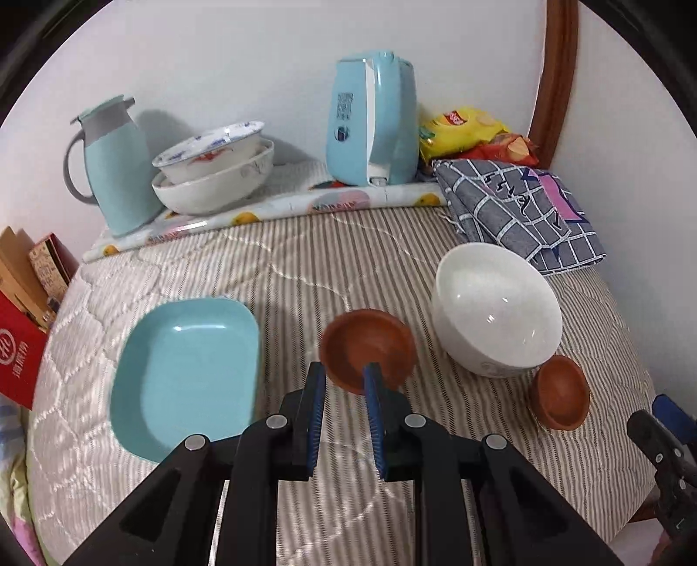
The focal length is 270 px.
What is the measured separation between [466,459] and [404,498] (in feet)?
0.414

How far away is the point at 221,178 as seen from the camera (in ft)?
0.897

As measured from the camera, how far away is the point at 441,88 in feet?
1.181

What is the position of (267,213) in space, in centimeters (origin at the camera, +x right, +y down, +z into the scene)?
(-9.7, -11.4, 31.7)

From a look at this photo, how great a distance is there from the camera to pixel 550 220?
0.292 meters

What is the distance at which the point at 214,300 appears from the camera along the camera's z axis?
8.16 inches

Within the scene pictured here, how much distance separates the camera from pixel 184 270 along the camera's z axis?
0.932 feet

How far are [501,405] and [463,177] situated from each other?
0.855ft

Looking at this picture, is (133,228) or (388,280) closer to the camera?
(388,280)

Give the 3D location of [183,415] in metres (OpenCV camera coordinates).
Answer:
(-0.132, 0.092, 0.177)

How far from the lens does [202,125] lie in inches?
13.81

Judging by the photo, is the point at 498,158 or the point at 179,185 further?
the point at 498,158

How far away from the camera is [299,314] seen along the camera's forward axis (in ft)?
0.807

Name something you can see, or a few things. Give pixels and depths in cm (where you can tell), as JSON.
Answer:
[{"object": "folded checked cloth", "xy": [519, 209], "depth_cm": 29.3}, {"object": "light-blue jug", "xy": [116, 166]}, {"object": "square light-blue plate", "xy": [185, 377], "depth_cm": 19.6}, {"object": "large white bowl", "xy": [497, 309], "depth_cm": 22.2}, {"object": "small brown bowl", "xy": [368, 344], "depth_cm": 21.4}, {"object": "blue kettle", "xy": [373, 122]}]

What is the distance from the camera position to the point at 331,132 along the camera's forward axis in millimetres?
327

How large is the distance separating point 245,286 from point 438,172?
0.279 metres

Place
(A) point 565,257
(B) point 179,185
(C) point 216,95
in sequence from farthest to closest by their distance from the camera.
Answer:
1. (C) point 216,95
2. (A) point 565,257
3. (B) point 179,185

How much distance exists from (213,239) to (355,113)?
24.9 centimetres
